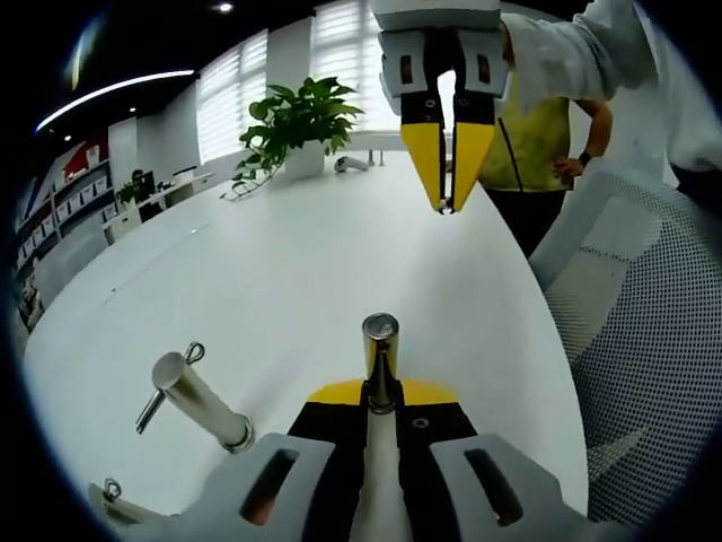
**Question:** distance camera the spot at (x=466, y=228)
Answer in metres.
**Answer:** Approximately 0.325 metres.

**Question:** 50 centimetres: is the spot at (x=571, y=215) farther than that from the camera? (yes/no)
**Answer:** No

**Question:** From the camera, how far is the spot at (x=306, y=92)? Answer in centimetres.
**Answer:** Roughly 58.0 centimetres from the viewpoint.

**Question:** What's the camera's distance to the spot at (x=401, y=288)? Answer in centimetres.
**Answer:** Roughly 20.9 centimetres.

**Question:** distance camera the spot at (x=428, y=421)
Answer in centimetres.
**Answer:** About 6.9 centimetres.

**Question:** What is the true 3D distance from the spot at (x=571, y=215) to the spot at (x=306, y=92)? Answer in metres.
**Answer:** Straight line: 0.794 metres.

